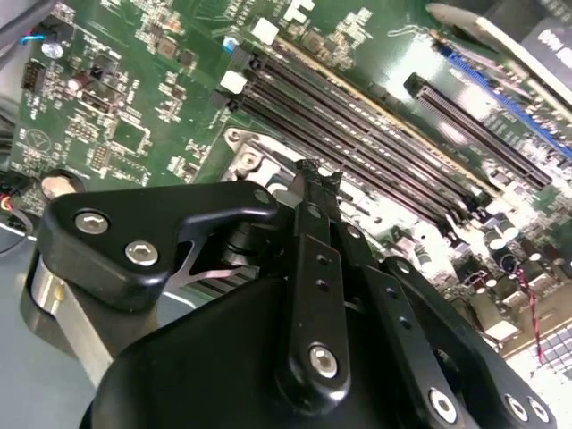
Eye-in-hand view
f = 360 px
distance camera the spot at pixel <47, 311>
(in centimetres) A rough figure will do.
I'd say 8cm.
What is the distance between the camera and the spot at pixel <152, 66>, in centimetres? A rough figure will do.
Roughly 16cm.
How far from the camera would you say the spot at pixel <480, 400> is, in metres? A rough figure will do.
Roughly 0.08m from the viewpoint.
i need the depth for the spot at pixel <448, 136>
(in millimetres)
That's 175mm.
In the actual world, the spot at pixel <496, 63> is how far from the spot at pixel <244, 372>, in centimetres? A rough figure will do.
roughly 10cm
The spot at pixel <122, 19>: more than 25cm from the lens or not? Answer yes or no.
no
